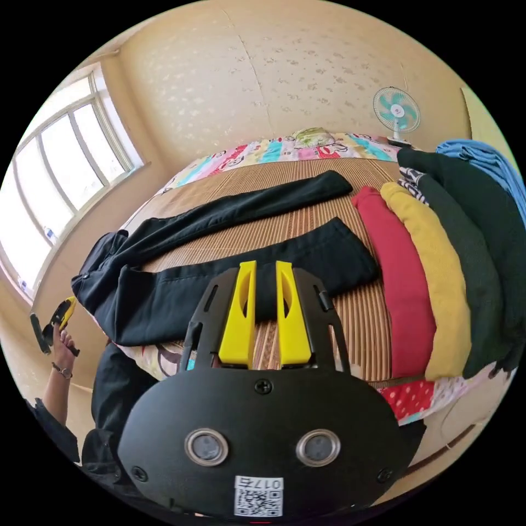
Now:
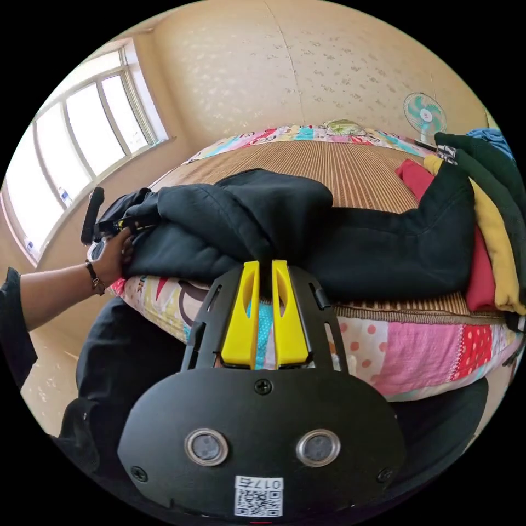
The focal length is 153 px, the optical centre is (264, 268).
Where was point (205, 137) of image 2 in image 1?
[179, 158]
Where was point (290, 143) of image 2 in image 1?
[256, 166]
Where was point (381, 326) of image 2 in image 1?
hidden
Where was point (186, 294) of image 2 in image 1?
[161, 355]
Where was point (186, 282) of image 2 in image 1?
[160, 345]
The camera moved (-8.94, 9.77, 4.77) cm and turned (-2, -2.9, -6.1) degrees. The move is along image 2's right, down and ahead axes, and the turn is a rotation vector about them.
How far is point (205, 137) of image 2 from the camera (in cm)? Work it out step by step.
Match in image 1: (179, 158)
Lens distortion: too large to triangulate
Estimated depth: about 133.8 cm
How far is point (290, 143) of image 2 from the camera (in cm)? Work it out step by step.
Match in image 1: (256, 166)
Lens distortion: too large to triangulate
Estimated depth: about 61.2 cm
